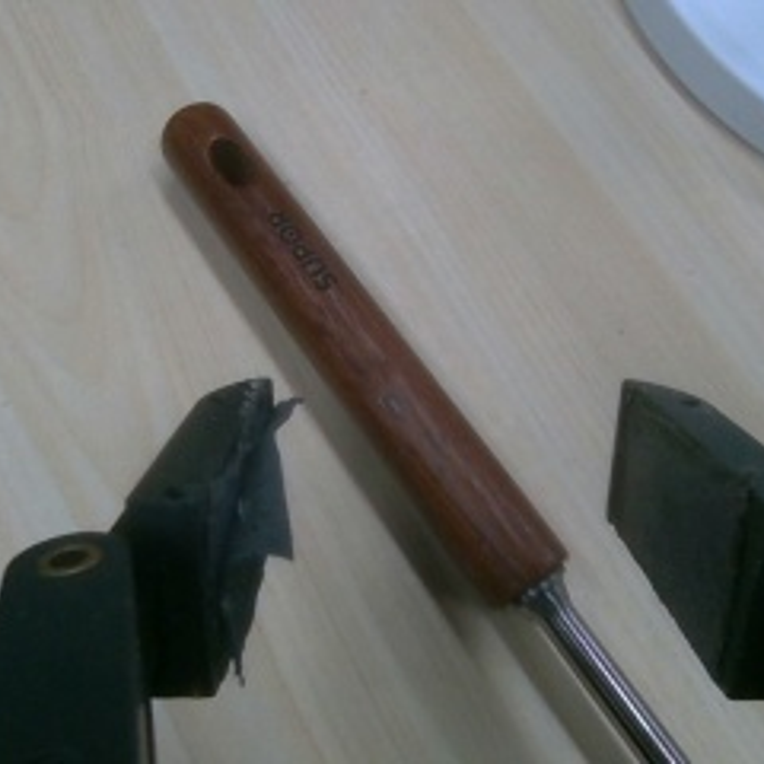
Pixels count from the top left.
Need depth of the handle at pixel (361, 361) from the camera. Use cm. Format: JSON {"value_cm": 13.2}
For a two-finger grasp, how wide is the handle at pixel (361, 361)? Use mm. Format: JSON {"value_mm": 17}
